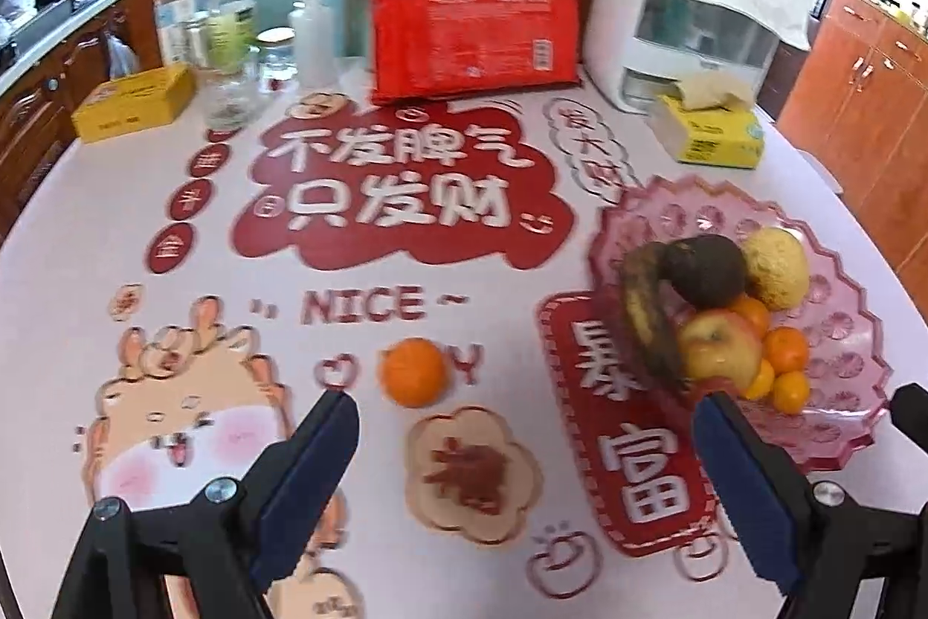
<question>I'm wondering how far the orange at 413,372 is from the yellow box at 710,137. Give it in millimetres. Roughly is fine. Return JSON.</question>
<answer>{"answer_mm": 448}</answer>
<question>is the orange at 413,372 thinner than 100 mm across
Return JSON.</question>
<answer>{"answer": true}</answer>
<question>What's the camera's distance to the yellow box at 710,137 in millimetres? Roughly is fine. Return JSON.</question>
<answer>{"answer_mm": 510}</answer>
<question>Quick one: depth of the orange at 413,372 in millimetres? Roughly is fine. Return JSON.</question>
<answer>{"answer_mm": 264}</answer>
